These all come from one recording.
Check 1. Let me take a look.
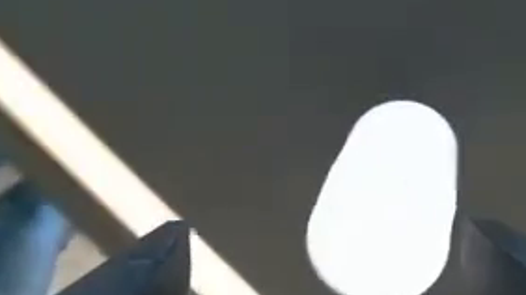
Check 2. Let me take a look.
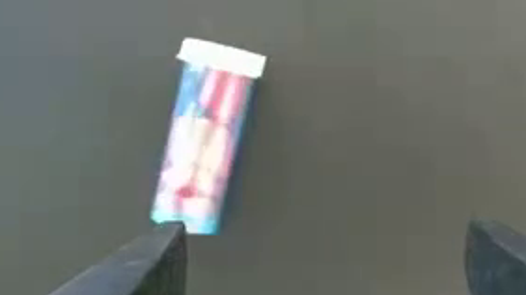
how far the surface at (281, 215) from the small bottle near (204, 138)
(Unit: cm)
4.1 cm
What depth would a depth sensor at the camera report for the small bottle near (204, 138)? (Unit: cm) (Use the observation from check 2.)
20.7 cm
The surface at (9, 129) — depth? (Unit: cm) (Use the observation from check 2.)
23.6 cm
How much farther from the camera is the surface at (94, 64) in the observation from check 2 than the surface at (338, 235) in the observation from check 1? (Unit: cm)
9.6 cm
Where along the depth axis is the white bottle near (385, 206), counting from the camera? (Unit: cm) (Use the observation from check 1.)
13.2 cm
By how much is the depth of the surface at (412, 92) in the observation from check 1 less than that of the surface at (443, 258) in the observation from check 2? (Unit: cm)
3.7 cm
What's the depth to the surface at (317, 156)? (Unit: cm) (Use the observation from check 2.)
22.0 cm
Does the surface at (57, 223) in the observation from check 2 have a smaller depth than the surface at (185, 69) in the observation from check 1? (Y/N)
N
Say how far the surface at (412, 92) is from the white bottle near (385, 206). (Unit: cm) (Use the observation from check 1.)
5.6 cm
